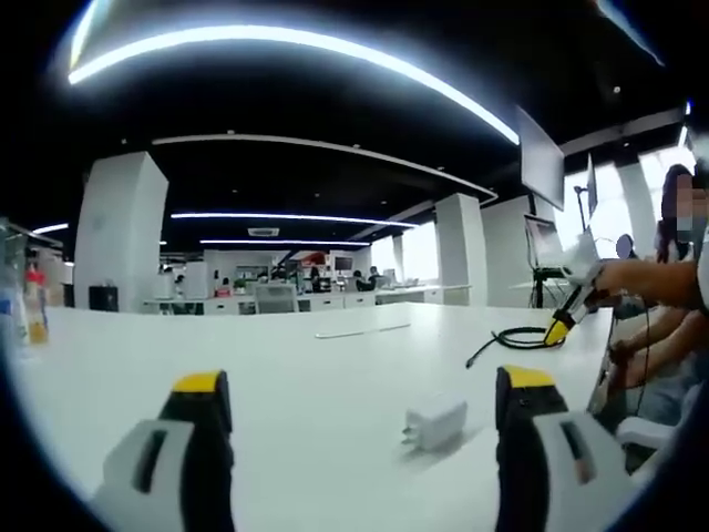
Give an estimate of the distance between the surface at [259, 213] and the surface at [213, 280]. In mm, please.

2864

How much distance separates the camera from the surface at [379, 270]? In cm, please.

635.1

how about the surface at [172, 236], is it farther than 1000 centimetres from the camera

no

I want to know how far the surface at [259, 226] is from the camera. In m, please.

5.725

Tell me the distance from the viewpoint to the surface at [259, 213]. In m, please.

4.867

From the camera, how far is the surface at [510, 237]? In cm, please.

450.7

